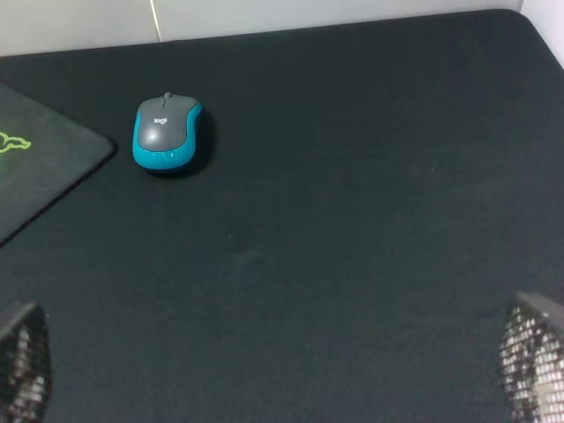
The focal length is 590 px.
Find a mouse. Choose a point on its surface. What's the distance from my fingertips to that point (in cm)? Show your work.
Where the fingertips would meet: at (266, 338), depth ≈ 12.0 cm
Mouse: at (167, 120), depth ≈ 50.1 cm
Forward = object depth − fingertip depth = 50.1 − 12.0 = 38.1 cm
Right of the fingertips ≈ -7.6 cm
Down from the fingertips ≈ -8.9 cm
Total distance = √(forward² + right² + down²) = √(38.1² + (-7.6)² + (-8.9)²) = 39.9 cm
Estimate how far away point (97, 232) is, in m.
0.47
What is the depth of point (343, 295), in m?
0.41
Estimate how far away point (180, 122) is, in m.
0.50
